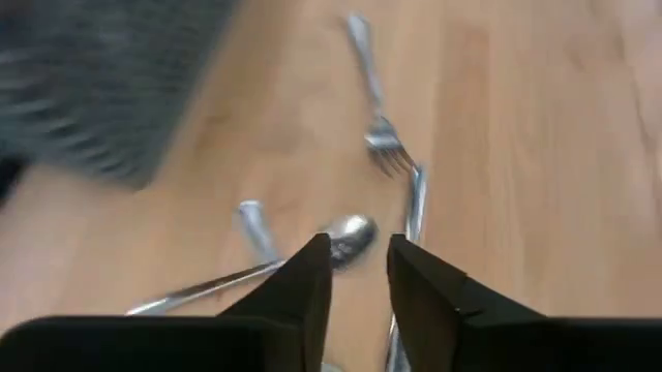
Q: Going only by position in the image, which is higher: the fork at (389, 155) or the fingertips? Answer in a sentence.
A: The fork at (389, 155) is higher in the image.
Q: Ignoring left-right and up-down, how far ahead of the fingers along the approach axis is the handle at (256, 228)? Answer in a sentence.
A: To be level with the handle at (256, 228), the gripper must still advance 0.120 metres.
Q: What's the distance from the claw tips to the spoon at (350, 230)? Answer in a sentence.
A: From the fingertips, the distance to the spoon at (350, 230) comes to 0.137 metres.
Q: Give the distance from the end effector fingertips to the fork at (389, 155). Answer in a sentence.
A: From the fingertips, the distance to the fork at (389, 155) comes to 0.172 metres.
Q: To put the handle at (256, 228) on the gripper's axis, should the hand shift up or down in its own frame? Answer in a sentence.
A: To aim directly at the handle at (256, 228), the end effector must shift, in its own frame, down.
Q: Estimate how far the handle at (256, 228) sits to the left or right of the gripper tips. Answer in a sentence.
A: Measured left/right from the fingertips, the handle at (256, 228) sits 0.066 metres left.
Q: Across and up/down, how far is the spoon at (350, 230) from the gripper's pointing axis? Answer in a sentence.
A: In the end effector's frame, pointing the fingers straight at the spoon at (350, 230) calls for a shift of 0.001 metres right and 0.057 metres down.
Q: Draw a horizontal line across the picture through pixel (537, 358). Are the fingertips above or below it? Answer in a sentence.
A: The fingertips appear above pixel (537, 358) in the picture.
